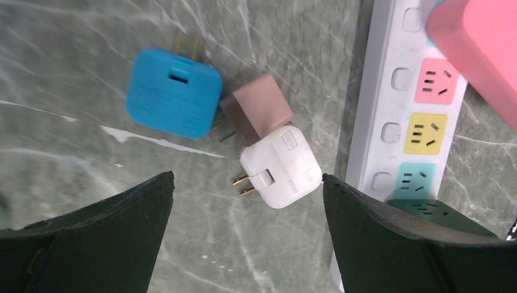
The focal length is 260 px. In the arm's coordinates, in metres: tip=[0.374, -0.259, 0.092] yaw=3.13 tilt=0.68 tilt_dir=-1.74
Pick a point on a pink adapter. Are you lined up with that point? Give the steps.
Pink adapter: at (470, 24)
Going straight down, the gripper lands at: (240, 151)
Gap right in the picture ≈ 0.143 m
Gap up in the picture ≈ 0.091 m
Picture right, in the arm's axes = (cos(yaw), sin(yaw)) = (cos(3.13), sin(3.13)) = (-1.000, 0.012)
Picture up, in the arm's axes = (-sin(yaw), cos(yaw)) = (-0.012, -1.000)
Move = gap right · picture right + gap up · picture up = 0.143 · (-1.000, 0.012) + 0.091 · (-0.012, -1.000) = (-0.144, -0.089) m
Target = tip + move = (0.374, -0.259) + (-0.144, -0.089) = (0.230, -0.348) m
Distance to move = √((-0.144)² + (-0.089)²) = 0.169 m
Lined up (within 0.02 m)? 0.169 ≥ 0.02, so no
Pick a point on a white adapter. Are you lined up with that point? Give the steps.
White adapter: at (278, 163)
Going straight down, the gripper lands at: (240, 151)
Gap right in the picture ≈ 0.031 m
Gap up in the picture ≈ -0.010 m
Picture right, in the arm's axes = (cos(yaw), sin(yaw)) = (cos(3.13), sin(3.13)) = (-1.000, 0.012)
Picture up, in the arm's axes = (-sin(yaw), cos(yaw)) = (-0.012, -1.000)
Move = gap right · picture right + gap up · picture up = 0.031 · (-1.000, 0.012) + (-0.010) · (-0.012, -1.000) = (-0.031, 0.010) m
Target = tip + move = (0.374, -0.259) + (-0.031, 0.010) = (0.343, -0.249) m
Distance to move = √((-0.031)² + 0.010²) = 0.033 m
Lined up (within 0.02 m)? 0.033 ≥ 0.02, so no
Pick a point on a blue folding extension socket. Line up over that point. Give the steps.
Blue folding extension socket: at (175, 90)
Going straight down, the gripper lands at: (240, 151)
Gap right in the picture ≈ -0.049 m
Gap up in the picture ≈ 0.048 m
Picture right, in the arm's axes = (cos(yaw), sin(yaw)) = (cos(3.13), sin(3.13)) = (-1.000, 0.012)
Picture up, in the arm's axes = (-sin(yaw), cos(yaw)) = (-0.012, -1.000)
Move = gap right · picture right + gap up · picture up = -0.049 · (-1.000, 0.012) + 0.048 · (-0.012, -1.000) = (0.048, -0.049) m
Target = tip + move = (0.374, -0.259) + (0.048, -0.049) = (0.422, -0.308) m
Distance to move = √(0.048² + (-0.049)²) = 0.069 m
Lined up to begin with (within 0.02 m)? 0.069 ≥ 0.02, so no
